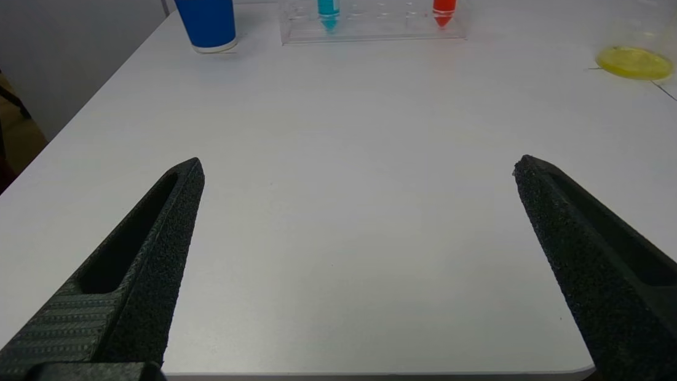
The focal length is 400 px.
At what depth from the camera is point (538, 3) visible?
58.1 centimetres

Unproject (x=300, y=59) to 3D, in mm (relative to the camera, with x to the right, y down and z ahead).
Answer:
(-45, -156, 468)

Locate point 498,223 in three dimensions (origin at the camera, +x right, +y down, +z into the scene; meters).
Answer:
(0.109, 0.022, 0.271)

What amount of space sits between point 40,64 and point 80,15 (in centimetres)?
18.8

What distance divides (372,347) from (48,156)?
1.083 feet

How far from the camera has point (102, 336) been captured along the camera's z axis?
6.5 cm

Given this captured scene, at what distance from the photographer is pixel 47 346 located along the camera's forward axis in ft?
0.209

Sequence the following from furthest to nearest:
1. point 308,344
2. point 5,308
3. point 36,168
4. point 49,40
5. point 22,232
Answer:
1. point 49,40
2. point 36,168
3. point 22,232
4. point 5,308
5. point 308,344

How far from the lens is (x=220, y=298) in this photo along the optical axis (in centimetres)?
23.9

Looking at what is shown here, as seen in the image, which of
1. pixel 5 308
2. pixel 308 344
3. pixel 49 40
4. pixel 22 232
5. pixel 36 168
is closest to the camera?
pixel 308 344

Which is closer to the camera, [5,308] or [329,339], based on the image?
[329,339]

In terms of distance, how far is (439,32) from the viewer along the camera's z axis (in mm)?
497

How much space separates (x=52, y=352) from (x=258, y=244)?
20.5 cm

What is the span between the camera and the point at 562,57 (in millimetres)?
444

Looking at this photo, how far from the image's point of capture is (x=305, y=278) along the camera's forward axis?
246mm

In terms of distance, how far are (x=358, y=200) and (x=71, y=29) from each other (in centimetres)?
78.2

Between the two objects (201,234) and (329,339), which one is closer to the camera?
(329,339)

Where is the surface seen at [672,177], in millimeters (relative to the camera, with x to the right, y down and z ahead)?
(250, -10, 297)

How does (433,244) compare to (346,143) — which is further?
(346,143)

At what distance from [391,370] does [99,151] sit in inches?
12.23

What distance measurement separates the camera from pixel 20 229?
0.287 m

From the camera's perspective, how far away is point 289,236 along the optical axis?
0.272m

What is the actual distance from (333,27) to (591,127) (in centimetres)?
32.1
